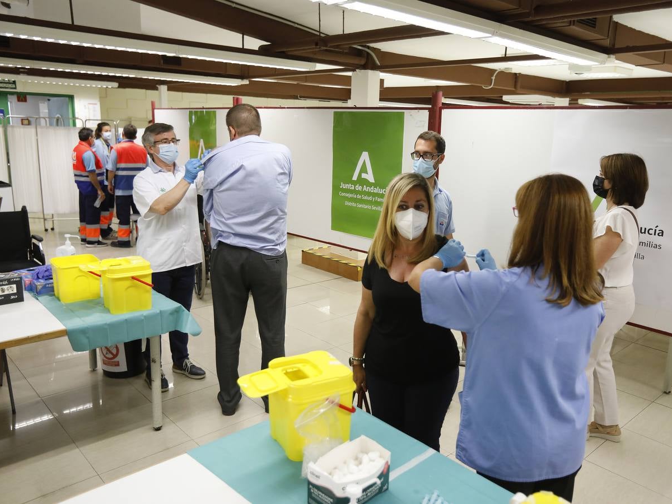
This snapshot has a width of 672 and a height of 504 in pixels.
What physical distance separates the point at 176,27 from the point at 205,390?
192 inches

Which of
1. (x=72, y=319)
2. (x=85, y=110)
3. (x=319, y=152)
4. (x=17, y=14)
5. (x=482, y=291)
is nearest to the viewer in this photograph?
(x=482, y=291)

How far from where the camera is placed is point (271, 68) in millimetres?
7425

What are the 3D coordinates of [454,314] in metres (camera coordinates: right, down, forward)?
(0.33, 0.17, 1.44)

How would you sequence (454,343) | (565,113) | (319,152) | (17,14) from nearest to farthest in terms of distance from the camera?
(454,343) → (565,113) → (319,152) → (17,14)

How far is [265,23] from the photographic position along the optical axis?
5.50 m

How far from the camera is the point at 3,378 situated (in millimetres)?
3629

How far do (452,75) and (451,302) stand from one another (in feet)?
21.1

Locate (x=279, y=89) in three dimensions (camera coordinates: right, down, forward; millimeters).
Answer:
(-1161, -3354, 10815)

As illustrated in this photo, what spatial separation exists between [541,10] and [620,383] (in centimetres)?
275

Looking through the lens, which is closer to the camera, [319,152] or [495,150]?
[495,150]

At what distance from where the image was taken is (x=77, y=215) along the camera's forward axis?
33.9 feet

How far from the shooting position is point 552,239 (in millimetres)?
1341

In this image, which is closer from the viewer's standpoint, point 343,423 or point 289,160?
point 343,423

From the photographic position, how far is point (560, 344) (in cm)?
137

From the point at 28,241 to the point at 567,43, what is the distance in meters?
4.99

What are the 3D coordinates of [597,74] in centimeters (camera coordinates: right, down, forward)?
(335, -227, 658)

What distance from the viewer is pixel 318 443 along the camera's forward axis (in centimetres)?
145

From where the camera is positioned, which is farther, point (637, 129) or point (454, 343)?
point (637, 129)

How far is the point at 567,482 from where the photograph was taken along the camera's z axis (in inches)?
61.0

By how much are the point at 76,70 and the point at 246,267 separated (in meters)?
5.13

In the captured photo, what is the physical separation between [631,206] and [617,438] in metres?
1.41

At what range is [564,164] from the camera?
10.8ft
